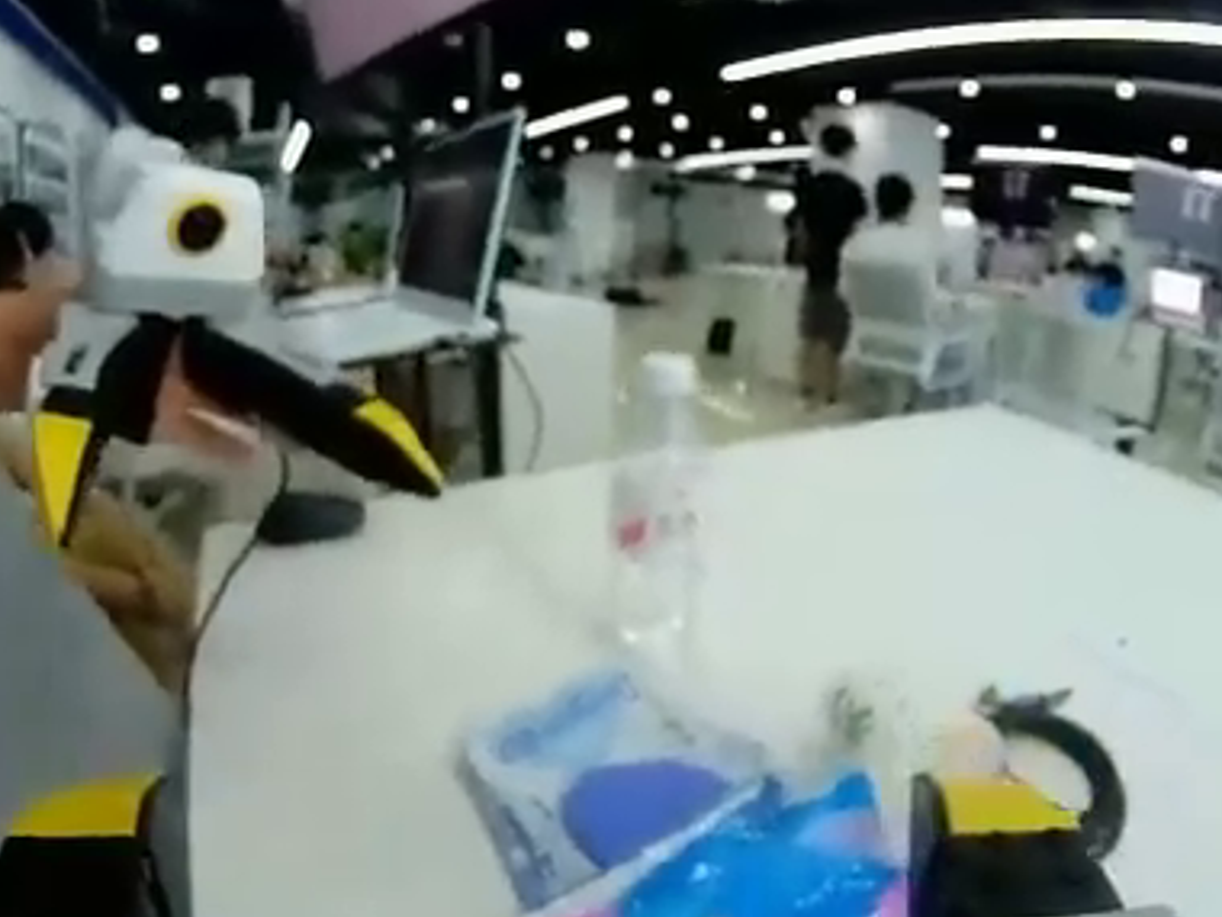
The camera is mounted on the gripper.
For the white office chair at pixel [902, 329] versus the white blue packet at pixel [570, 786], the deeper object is the white office chair.
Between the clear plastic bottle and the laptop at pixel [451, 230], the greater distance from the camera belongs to the laptop.
